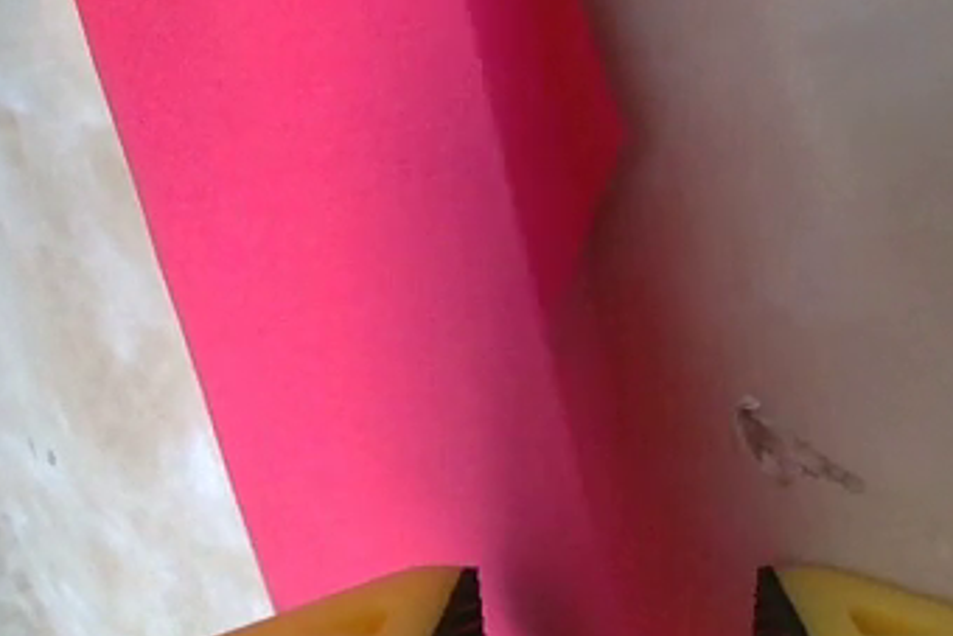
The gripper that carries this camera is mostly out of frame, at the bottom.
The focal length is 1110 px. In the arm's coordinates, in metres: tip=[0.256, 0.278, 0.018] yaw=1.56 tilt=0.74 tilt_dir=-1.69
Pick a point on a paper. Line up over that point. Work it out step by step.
Paper: at (309, 79)
Going straight down, the gripper lands at: (688, 568)
Offset right in the picture ≈ -0.047 m
Offset up in the picture ≈ 0.037 m
Picture right, in the arm's axes = (cos(yaw), sin(yaw)) = (cos(1.56), sin(1.56)) = (0.011, 1.000)
Picture up, in the arm's axes = (-sin(yaw), cos(yaw)) = (-1.000, 0.011)
Move = offset right · picture right + offset up · picture up = -0.047 · (0.011, 1.000) + 0.037 · (-1.000, 0.011) = (-0.038, -0.047) m
Target = tip + move = (0.256, 0.278) + (-0.038, -0.047) = (0.218, 0.231) m
Length of the move = √((-0.038)² + (-0.047)²) = 0.060 m
Lined up before the move (within 0.02 m)? 0.060 ≥ 0.02, so no
